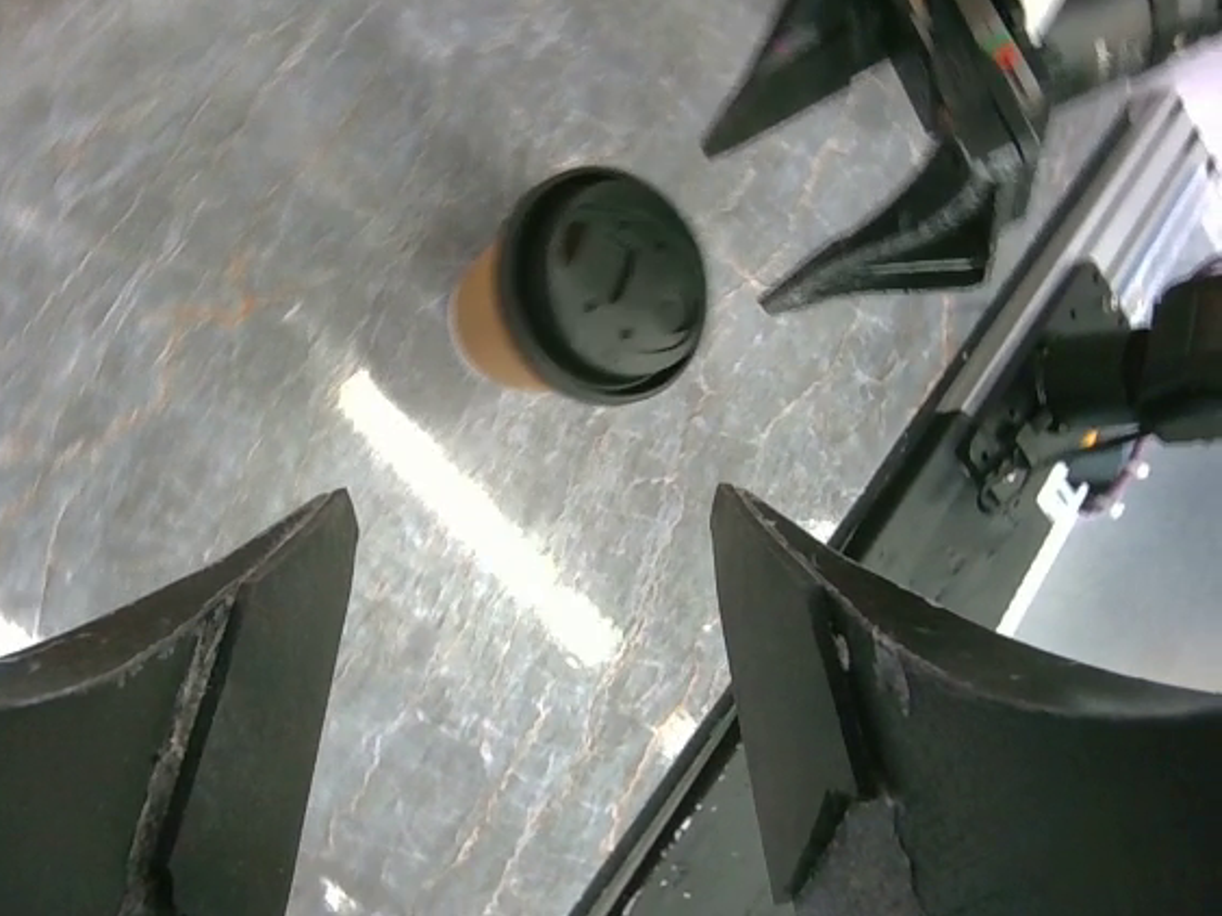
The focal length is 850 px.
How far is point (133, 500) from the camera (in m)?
0.321
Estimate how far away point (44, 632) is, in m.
0.305
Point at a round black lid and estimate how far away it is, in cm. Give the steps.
Pixel: (602, 270)
Edges: (603, 170), (603, 402)
Size in the image = 402 - 170 = 232 px
True size: about 8.5 cm
Depth = focal length * true size / size in the image = 850 * 8.5 / 232 = 31.1 cm
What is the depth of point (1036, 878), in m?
0.057
